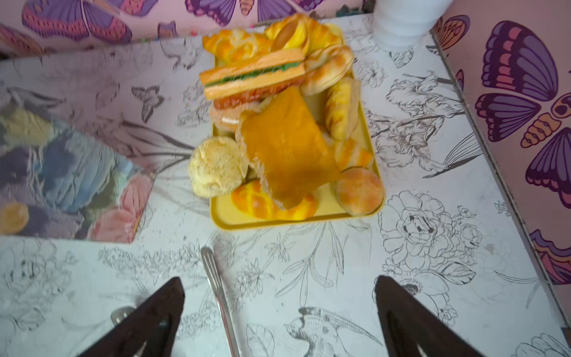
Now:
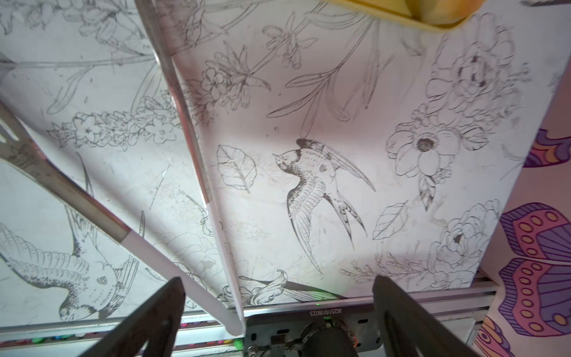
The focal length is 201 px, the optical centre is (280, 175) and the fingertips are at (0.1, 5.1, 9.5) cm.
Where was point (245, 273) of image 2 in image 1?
out of view
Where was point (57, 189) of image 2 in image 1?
out of view
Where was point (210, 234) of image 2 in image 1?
out of view
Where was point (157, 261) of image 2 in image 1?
out of view
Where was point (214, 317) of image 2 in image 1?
out of view
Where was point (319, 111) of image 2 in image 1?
[309, 284]
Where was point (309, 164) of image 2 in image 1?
[313, 327]
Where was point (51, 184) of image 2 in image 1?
out of view
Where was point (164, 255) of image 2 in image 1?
out of view
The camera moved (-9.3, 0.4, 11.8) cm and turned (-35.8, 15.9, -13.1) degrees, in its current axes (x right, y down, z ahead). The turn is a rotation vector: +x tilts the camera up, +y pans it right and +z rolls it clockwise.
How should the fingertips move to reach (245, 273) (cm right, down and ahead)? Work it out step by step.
In image 1: out of view, so can't triangulate
Depth by eye: about 22.3 cm
Right of the camera: about -3.9 cm
Down from the camera: about 10.2 cm
From the fingertips = (right, down, depth) - fingertips = (-3.9, 10.2, 22.3) - (0.1, 5.1, 9.5) = (-4.0, 5.1, 12.8) cm
Between the fingers? no
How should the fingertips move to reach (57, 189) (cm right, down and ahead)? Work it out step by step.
In image 1: out of view, so can't triangulate
Depth by eye: about 13.8 cm
Right of the camera = (x - centre x) * depth / focal length = (57 - 280) * 13.8 / 201 = -15.3 cm
Down from the camera = (y - centre y) * depth / focal length = (189 - 175) * 13.8 / 201 = 1.0 cm
From the fingertips = (right, down, depth) - fingertips = (-15.3, 1.0, 13.8) - (0.1, 5.1, 9.5) = (-15.4, -4.1, 4.3) cm
Between the fingers? no
